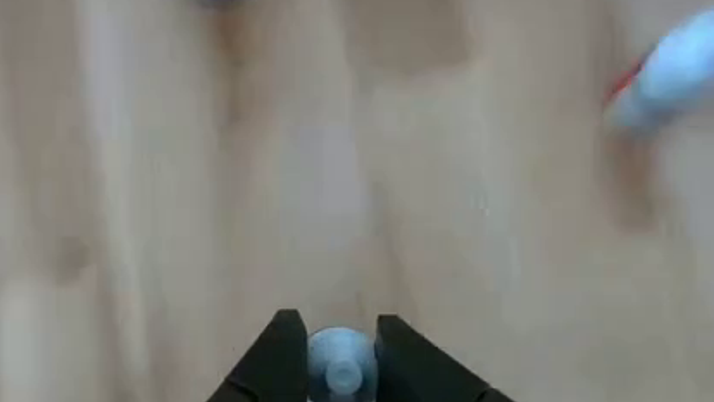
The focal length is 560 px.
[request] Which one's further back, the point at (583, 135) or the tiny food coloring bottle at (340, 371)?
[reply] point at (583, 135)
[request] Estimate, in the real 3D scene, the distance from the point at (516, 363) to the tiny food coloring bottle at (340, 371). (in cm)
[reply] 10.1
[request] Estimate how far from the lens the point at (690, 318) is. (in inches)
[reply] 7.0
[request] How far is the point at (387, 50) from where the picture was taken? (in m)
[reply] 0.197
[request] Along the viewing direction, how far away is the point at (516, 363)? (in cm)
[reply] 17.5
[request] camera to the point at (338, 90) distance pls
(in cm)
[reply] 19.4
